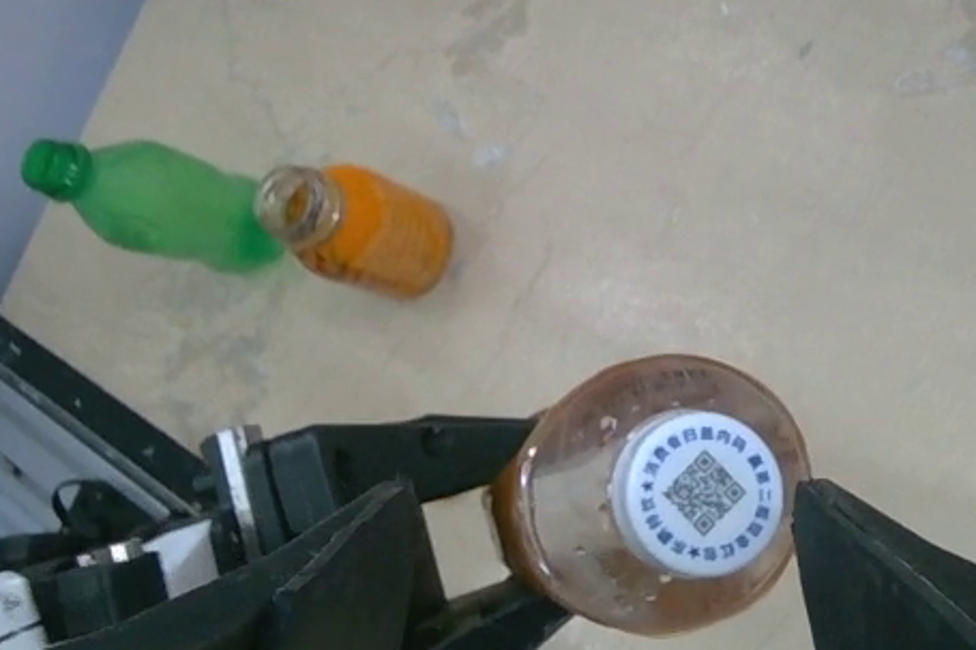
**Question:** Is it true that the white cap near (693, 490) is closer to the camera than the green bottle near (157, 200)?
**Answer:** yes

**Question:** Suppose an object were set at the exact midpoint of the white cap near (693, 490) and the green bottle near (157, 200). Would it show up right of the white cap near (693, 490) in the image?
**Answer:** no

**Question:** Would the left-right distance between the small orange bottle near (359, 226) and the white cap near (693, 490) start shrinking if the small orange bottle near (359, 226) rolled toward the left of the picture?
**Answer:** no

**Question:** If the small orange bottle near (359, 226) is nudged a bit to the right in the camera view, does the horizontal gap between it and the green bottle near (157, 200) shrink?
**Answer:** no

